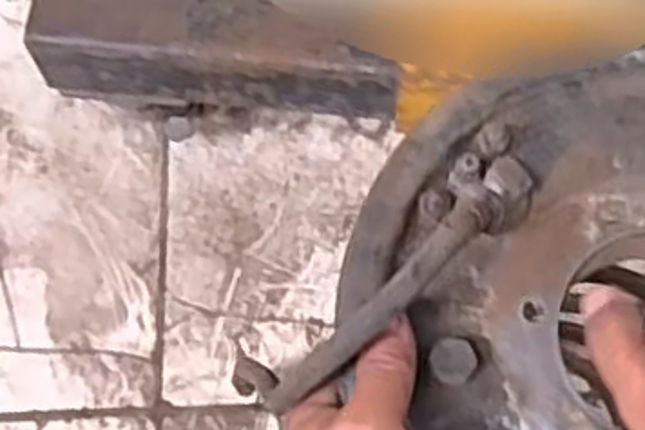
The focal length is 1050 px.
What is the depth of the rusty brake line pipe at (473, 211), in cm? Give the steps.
Edge pixels: (256, 398), (516, 158)
Actual size ≈ 14.3 cm
Size in pixels = √((516 - 256)² + (398 - 158)²) = 354 px
Distance = focal length · actual size / size in pixels = 1050 · 14.3 / 354 = 42.4 cm
